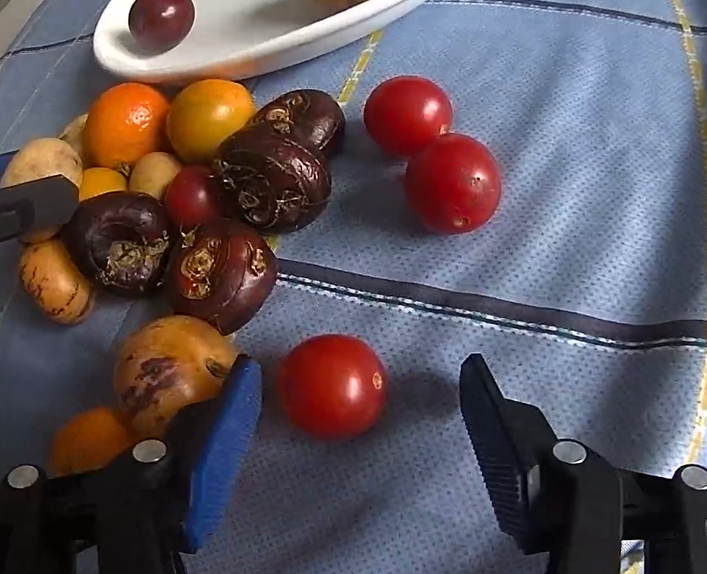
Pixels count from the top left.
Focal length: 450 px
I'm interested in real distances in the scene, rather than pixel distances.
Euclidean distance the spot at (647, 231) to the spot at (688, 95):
3 in
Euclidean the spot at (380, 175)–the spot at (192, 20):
6 in
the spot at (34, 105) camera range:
12 in
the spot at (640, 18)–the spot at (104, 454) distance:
11 in
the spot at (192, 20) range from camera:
9 in
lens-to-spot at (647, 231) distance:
5 in
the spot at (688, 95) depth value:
5 in
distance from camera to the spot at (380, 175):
7 in
